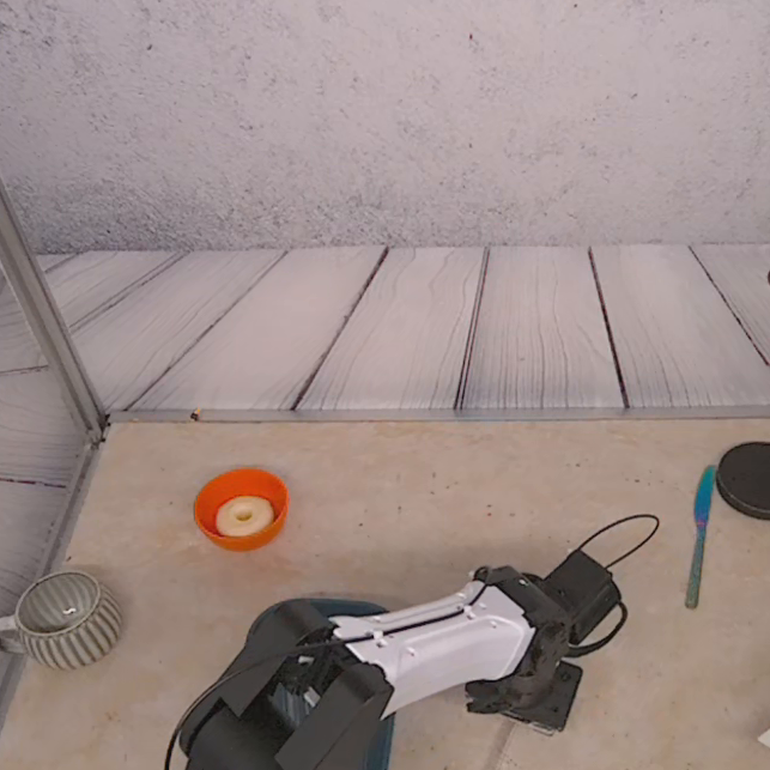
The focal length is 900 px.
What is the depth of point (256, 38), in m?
0.902
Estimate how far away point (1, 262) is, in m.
1.048
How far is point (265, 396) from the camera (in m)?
1.260
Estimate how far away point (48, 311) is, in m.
1.121
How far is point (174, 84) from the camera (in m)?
0.934
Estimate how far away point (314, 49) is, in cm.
90.6
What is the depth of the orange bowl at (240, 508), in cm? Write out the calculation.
Edge pixels: (198, 486), (283, 529)
Physical span ≈ 11.6 cm
Span in pixels = √((283 - 198)² + (529 - 486)²) = 95 px
Depth = focal length · physical span / span in pixels = 900 · 11.6 / 95 = 109.9 cm
